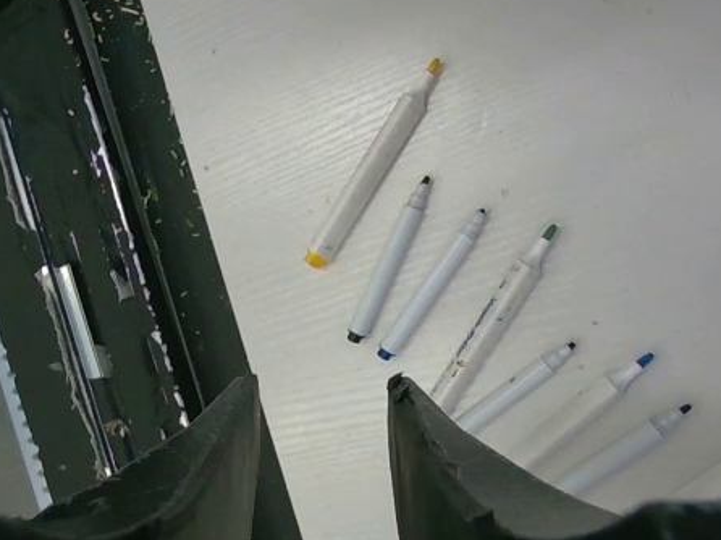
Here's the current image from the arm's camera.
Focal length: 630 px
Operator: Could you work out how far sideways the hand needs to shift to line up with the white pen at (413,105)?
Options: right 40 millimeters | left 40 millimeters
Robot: right 40 millimeters
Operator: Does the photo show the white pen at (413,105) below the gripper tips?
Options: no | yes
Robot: no
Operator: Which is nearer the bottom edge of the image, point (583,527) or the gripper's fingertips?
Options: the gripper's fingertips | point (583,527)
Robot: point (583,527)
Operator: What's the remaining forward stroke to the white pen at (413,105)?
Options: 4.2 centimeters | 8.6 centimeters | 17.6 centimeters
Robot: 17.6 centimeters
